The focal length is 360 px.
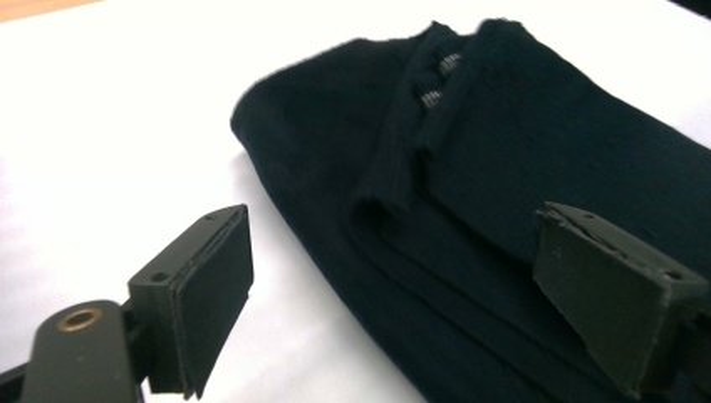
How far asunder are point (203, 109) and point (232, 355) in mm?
156

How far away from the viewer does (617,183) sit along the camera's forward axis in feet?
0.61

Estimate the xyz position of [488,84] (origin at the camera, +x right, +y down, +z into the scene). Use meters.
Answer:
(0.075, -0.064, 0.200)

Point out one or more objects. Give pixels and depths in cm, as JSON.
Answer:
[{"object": "cloth", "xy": [503, 168], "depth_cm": 18.7}]

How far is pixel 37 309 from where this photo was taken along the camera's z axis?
160mm

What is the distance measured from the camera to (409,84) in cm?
20.3

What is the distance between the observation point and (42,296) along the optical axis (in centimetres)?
16.3

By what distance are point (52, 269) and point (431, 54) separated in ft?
0.74

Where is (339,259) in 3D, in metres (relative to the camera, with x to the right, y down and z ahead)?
(-0.007, 0.028, 0.171)

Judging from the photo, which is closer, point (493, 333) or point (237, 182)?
point (493, 333)

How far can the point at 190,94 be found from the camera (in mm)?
243

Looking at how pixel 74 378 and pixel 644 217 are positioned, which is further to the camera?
pixel 644 217

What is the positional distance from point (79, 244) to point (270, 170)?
101mm

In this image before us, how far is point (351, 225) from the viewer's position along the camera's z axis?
17.6 centimetres

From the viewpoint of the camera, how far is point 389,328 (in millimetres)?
157

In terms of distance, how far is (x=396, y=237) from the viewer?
0.575 ft

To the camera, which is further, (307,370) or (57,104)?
(57,104)

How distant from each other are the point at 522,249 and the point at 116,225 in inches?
7.91
